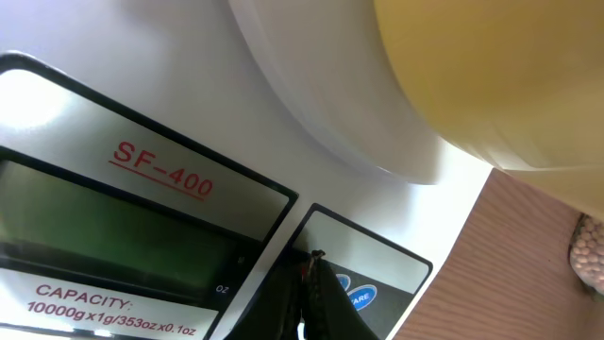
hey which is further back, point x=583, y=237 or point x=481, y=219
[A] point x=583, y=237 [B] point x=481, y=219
A
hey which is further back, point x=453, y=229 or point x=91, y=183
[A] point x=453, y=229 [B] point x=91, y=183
A
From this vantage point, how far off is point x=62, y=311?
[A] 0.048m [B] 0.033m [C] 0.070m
C
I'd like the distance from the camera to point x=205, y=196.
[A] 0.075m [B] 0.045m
A
